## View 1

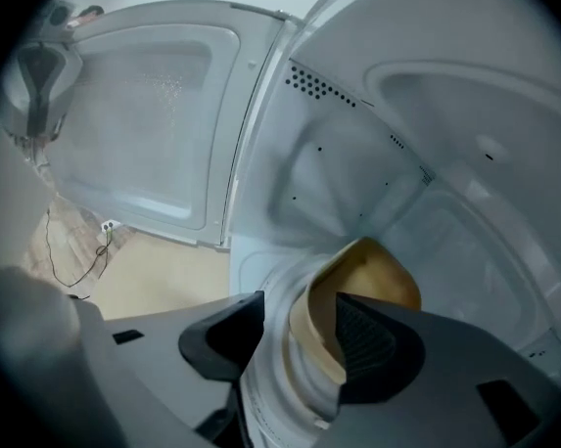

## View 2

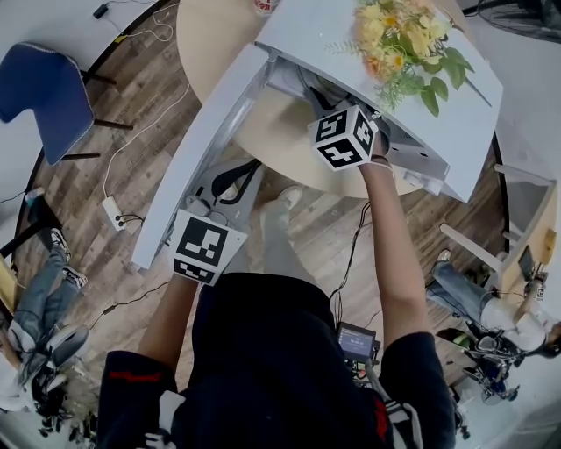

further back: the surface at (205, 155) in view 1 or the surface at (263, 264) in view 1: The surface at (263, 264) in view 1.
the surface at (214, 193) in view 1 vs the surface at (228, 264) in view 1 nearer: The surface at (214, 193) in view 1.
